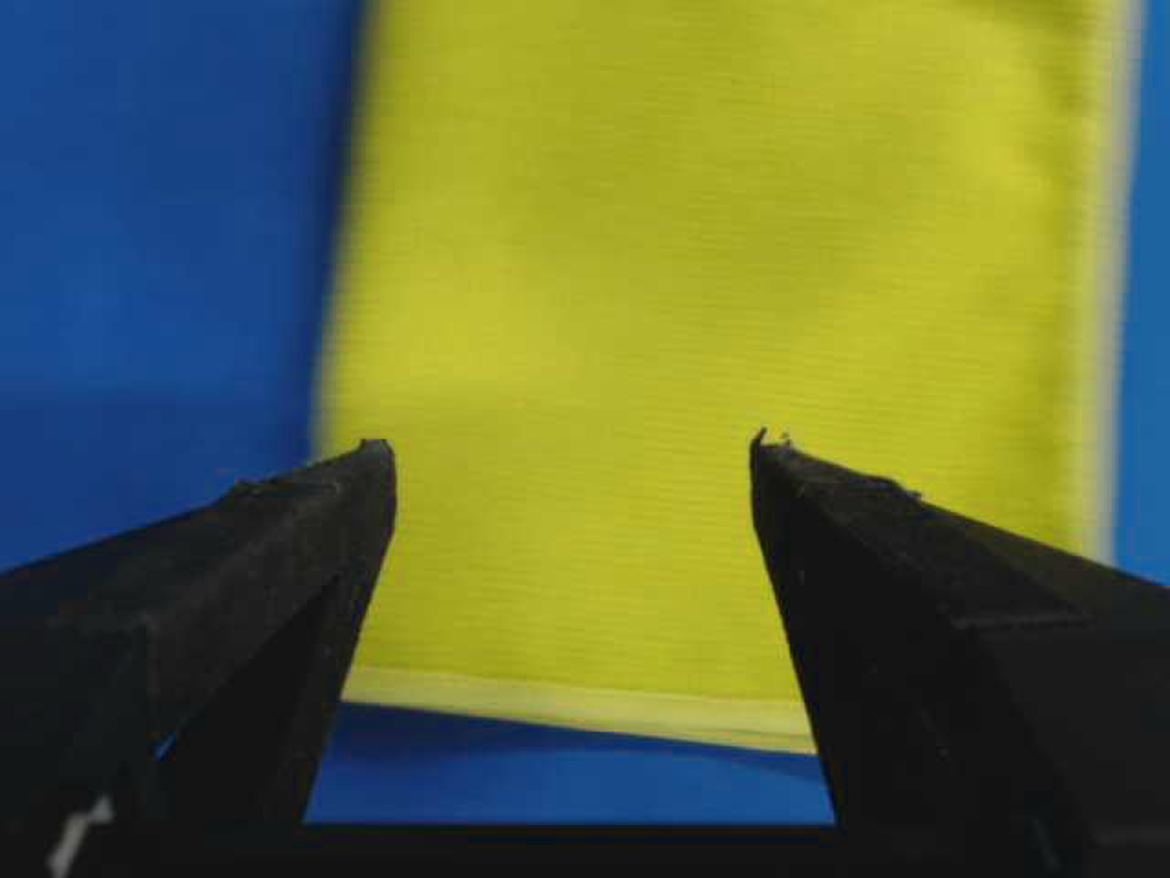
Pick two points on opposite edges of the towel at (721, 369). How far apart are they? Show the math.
Physical size ≈ 15.5 cm
Opposite edges: (323, 357), (1110, 381)
Size in pixels = √((1110 − 323)² + (381 − 357)²) = 787 px
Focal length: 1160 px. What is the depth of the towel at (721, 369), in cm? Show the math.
Distance from the camera = focal length × physical size ÷ size in pixels = 1160 × 15.5 ÷ 787 = 22.8 cm
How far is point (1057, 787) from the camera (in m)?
0.083
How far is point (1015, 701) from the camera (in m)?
0.089
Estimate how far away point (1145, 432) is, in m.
0.228
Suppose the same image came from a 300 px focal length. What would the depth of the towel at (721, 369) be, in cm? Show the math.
Distance from the camera = focal length × physical size ÷ size in pixels = 300 × 15.5 ÷ 787 = 5.9 cm
